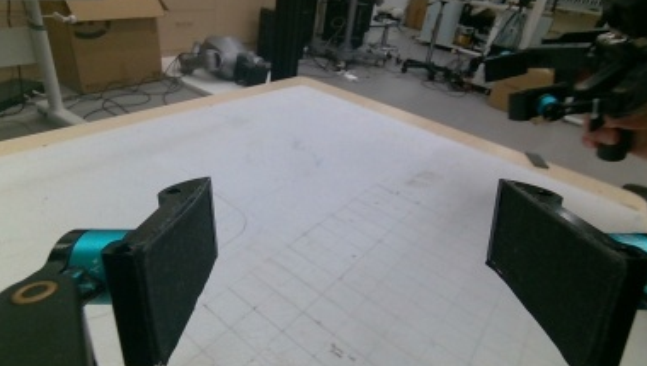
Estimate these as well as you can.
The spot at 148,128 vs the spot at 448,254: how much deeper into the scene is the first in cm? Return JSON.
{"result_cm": 11.5}

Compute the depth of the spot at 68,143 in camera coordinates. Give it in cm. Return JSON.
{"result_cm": 36.7}

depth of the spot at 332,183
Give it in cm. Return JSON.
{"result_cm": 37.6}

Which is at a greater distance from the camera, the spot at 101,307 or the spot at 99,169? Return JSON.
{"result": "spot at 99,169"}

